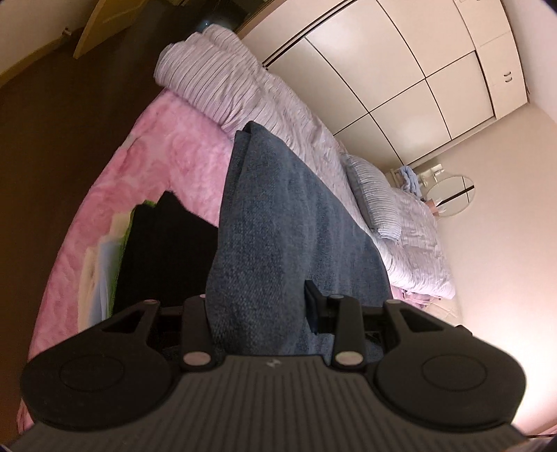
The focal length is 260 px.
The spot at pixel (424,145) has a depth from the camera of 85 in.
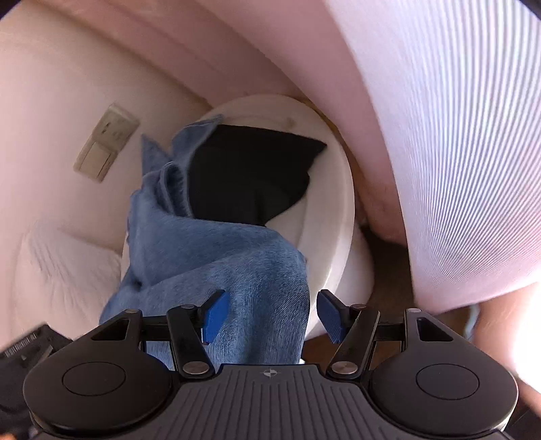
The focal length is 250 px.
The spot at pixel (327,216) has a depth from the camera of 10 in.
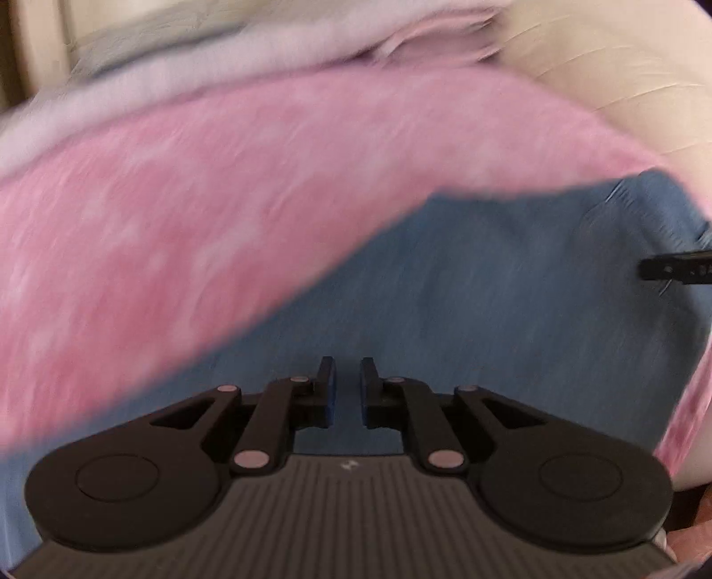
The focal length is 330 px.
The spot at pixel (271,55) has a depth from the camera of 20 in.
